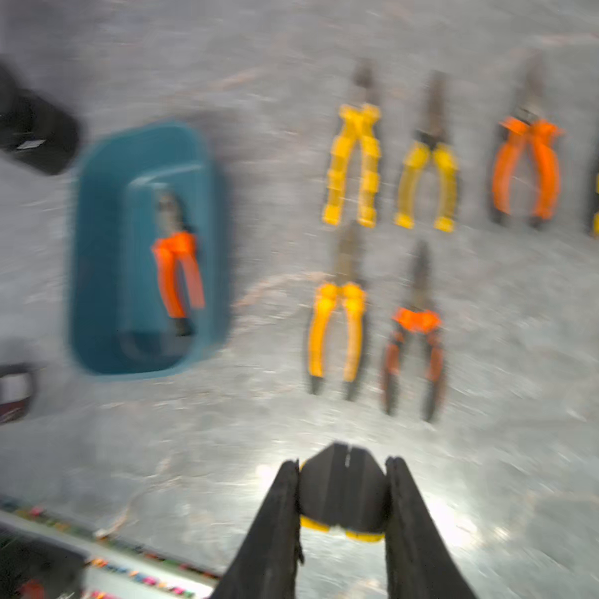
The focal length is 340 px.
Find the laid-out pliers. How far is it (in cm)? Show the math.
Location: (359, 132)
Endpoints: (334, 140), (379, 145)
Apparent size = √((379 - 334)² + (145 - 140)²) = 45 px
Actual size ≈ 5.0 cm
Distance = focal length · actual size / apparent size = 340 · 5.0 / 45 = 37.8 cm
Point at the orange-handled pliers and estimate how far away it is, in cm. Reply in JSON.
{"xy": [172, 248], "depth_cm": 38.9}
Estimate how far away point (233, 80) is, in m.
0.427
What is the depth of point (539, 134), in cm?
32.3
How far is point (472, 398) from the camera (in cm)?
31.8
